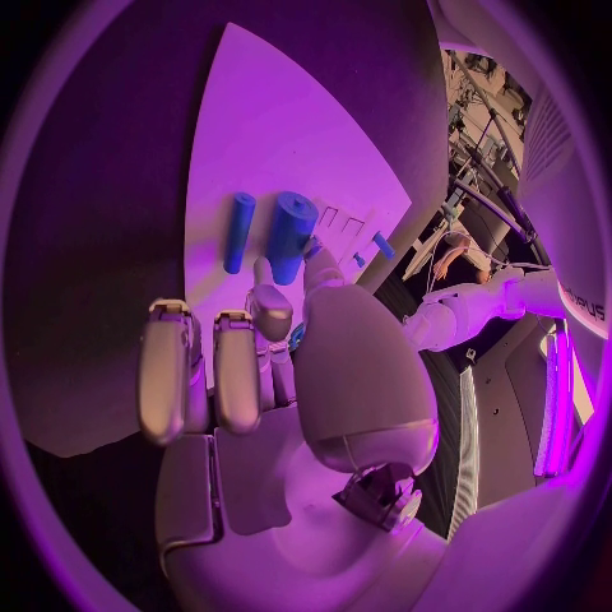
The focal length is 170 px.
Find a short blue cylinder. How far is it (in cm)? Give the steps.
Pixel: (242, 211)
Opposite edges: (232, 273), (245, 194)
Span in the image = √((245 - 232)² + (273 - 194)²) = 80 px
True span ≈ 5.0 cm
Distance = focal length · true span / span in the image = 170 · 5.0 / 80 = 10.6 cm
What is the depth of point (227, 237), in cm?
11.9
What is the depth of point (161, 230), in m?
0.083
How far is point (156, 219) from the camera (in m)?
0.077
